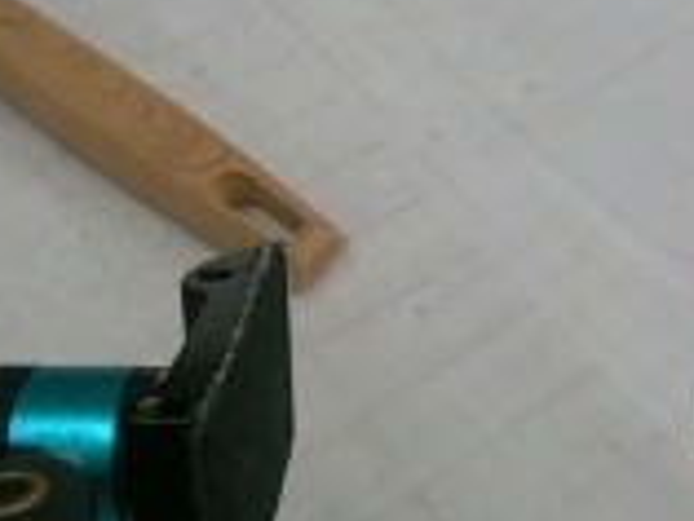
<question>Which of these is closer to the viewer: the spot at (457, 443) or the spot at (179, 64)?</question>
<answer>Should be the spot at (457, 443).</answer>
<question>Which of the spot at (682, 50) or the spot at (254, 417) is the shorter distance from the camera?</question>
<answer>The spot at (254, 417) is the nearer one.</answer>
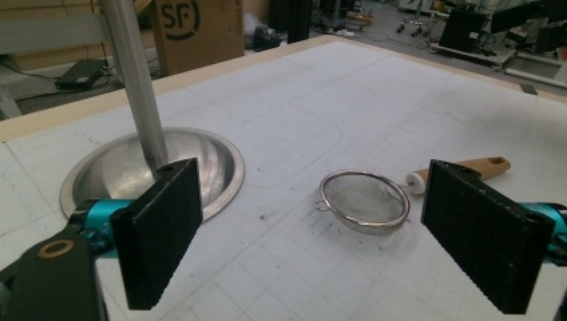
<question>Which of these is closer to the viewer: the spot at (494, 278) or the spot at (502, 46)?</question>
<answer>Should be the spot at (494, 278).</answer>
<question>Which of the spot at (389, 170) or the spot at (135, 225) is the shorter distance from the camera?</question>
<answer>The spot at (135, 225) is the nearer one.</answer>
